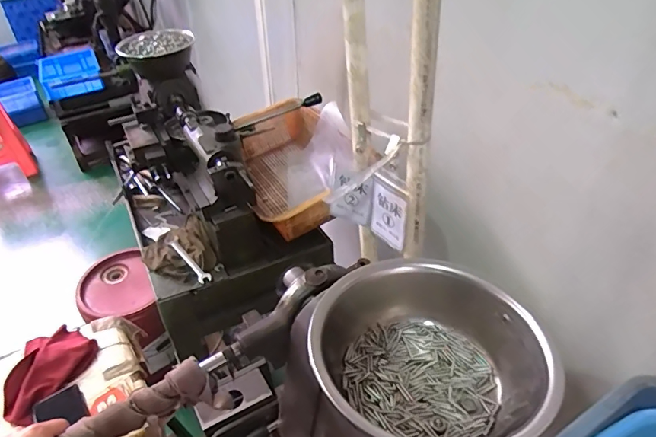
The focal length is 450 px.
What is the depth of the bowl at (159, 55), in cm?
101.9
